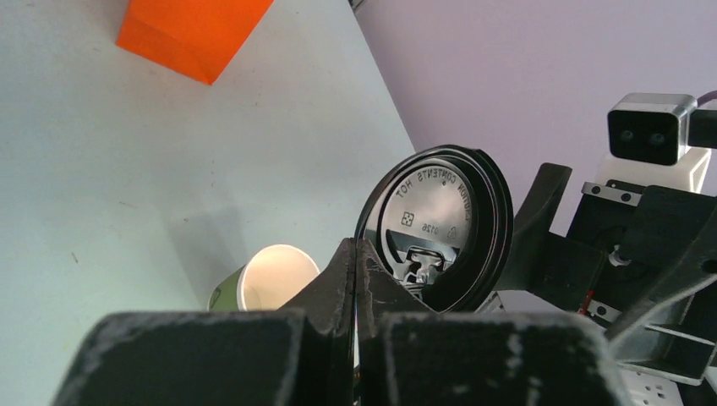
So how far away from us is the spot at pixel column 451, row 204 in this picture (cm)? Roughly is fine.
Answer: The depth is 18 centimeters.
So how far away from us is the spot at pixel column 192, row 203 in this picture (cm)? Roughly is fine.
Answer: The depth is 41 centimeters.
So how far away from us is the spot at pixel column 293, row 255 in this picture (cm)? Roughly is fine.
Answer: The depth is 36 centimeters.
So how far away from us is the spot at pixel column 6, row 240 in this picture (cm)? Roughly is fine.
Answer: The depth is 29 centimeters.
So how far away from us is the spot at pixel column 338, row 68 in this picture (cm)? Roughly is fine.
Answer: The depth is 72 centimeters.
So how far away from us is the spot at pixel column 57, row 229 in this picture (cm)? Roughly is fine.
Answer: The depth is 32 centimeters.
